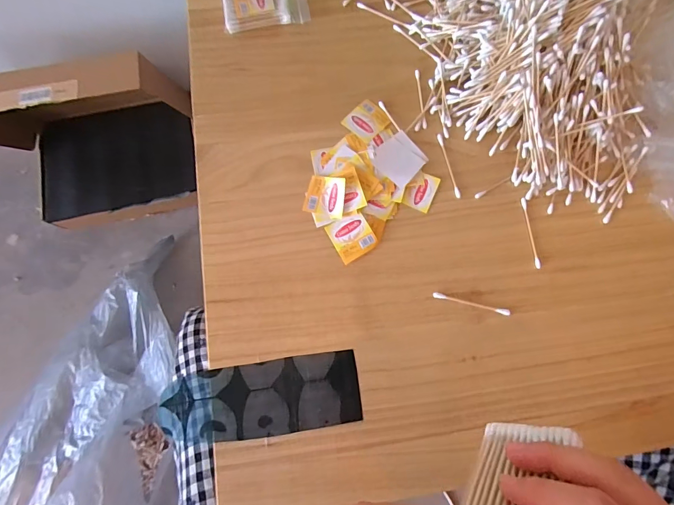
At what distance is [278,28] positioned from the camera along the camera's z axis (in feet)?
1.361

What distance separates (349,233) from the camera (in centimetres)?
36.0

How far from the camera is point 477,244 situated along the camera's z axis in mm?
356

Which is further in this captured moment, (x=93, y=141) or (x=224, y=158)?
(x=93, y=141)

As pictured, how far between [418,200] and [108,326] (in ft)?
2.211

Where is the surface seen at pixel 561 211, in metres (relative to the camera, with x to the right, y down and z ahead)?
(0.227, -0.042, 0.364)

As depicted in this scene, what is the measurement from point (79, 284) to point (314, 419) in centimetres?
80.6

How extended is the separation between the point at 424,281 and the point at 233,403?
203 mm

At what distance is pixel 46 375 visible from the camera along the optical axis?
70.5 cm

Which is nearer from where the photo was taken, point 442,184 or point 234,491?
point 234,491

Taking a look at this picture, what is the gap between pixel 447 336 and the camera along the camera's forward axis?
0.340 meters

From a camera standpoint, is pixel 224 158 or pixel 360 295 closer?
pixel 360 295

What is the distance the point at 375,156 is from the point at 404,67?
0.388ft

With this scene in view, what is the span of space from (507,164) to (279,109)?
248 millimetres

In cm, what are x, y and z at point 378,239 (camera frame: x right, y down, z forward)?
(4.0, -1.3, 35.7)

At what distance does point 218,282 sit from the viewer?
0.355 m

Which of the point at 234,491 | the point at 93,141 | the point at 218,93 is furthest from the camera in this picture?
the point at 93,141

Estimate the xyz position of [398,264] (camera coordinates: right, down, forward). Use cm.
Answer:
(5.9, 1.1, 35.5)

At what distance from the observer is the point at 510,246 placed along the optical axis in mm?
356

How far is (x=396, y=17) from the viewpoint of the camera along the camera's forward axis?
41.6 cm

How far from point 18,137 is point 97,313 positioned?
1.389 feet

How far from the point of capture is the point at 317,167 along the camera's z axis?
37.9 cm

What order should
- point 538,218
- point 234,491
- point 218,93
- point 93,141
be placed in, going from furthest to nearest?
point 93,141
point 218,93
point 538,218
point 234,491
